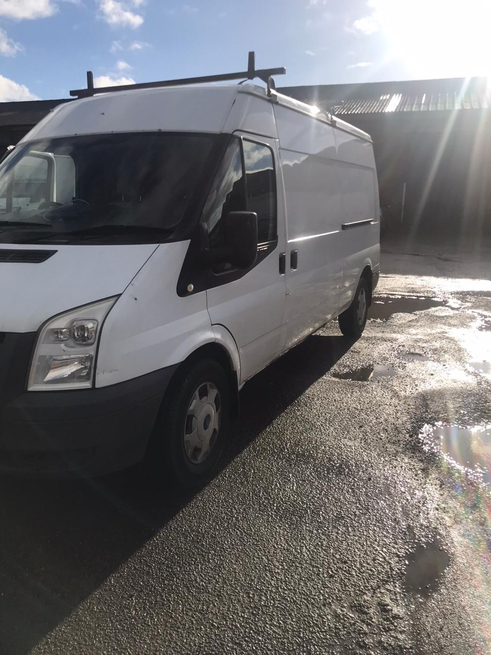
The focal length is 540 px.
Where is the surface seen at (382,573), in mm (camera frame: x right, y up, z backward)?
(660, -1182, -2604)

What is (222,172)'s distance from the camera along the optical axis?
3336 mm

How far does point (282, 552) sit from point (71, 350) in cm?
145

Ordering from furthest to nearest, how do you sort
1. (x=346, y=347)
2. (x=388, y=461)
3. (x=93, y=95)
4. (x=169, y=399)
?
1. (x=346, y=347)
2. (x=93, y=95)
3. (x=388, y=461)
4. (x=169, y=399)

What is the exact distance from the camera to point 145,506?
10.3ft

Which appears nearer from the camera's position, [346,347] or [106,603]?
[106,603]

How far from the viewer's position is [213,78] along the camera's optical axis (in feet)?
16.5

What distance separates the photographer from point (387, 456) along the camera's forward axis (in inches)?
148

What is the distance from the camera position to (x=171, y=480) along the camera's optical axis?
10.3ft

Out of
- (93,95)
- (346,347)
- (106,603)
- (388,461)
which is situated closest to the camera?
(106,603)

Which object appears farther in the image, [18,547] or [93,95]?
[93,95]

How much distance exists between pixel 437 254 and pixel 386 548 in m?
14.2

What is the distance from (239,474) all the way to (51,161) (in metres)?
2.50

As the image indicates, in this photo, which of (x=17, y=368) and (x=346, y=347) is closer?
(x=17, y=368)

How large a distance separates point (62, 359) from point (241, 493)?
4.63 feet

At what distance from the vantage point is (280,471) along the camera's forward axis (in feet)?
11.7

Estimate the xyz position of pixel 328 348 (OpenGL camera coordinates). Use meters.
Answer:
(1.00, -0.26, -6.56)

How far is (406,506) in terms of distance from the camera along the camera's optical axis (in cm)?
316

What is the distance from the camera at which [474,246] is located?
17.6 meters

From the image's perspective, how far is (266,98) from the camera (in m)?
4.02

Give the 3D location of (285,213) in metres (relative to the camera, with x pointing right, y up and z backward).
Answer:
(0.31, 0.88, -4.18)

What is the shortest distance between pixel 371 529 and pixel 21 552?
1824 mm

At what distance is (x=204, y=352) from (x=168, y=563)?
1173mm
